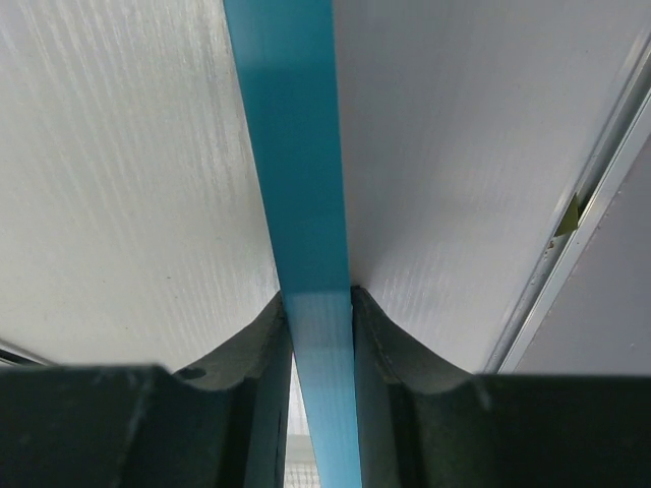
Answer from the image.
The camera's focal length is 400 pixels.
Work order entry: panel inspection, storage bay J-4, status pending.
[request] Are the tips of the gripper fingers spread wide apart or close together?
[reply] Close together
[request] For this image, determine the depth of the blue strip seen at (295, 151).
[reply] 92 mm.
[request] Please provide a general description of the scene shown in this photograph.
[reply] Two dark gripper fingers reach in from the bottom of the view, on either side of a long, smooth blue strip. Behind the strip is a pale surface with faint ribbed lines, and a metallic edge runs diagonally along the right side. A small greenish fragment is visible beside that edge.
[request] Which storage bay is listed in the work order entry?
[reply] Storage bay J-4
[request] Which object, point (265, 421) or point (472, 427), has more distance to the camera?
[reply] Point (265, 421).
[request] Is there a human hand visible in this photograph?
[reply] No, there is not.
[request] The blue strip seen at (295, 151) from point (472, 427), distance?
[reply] 70 mm.
